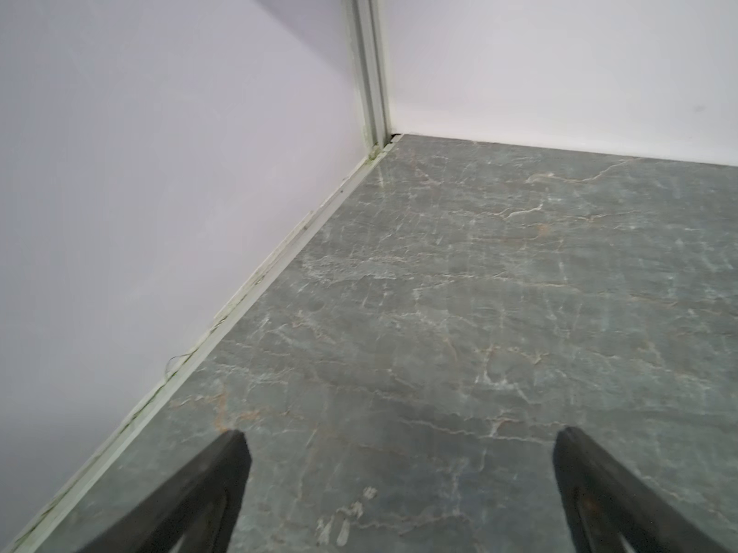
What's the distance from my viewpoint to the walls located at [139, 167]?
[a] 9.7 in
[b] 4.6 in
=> [a]
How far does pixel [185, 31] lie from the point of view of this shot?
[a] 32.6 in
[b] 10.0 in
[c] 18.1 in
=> [b]
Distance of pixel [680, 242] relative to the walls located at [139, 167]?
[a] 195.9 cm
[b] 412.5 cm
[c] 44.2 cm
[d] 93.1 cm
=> [c]
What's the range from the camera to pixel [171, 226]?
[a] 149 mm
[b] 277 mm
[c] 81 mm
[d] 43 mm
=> [b]
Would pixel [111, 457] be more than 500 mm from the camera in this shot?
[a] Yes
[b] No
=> [b]
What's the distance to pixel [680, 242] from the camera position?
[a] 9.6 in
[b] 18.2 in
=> [a]
